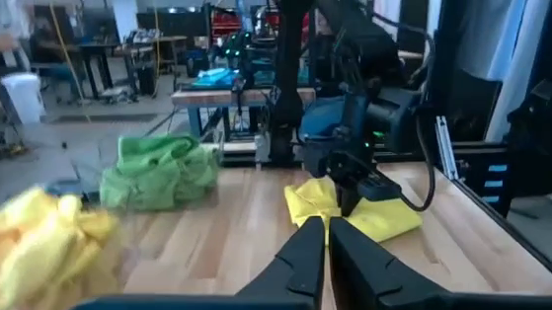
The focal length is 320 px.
- Is a finger opening of 30 cm too small for the green towel seen at (x=162, y=176)?
(A) Yes
(B) No
- (B) No
- Given that the green towel seen at (x=162, y=176) won't move, must the yellow towel seen at (x=383, y=218) go left or right to reach it?
(A) right
(B) left
- (B) left
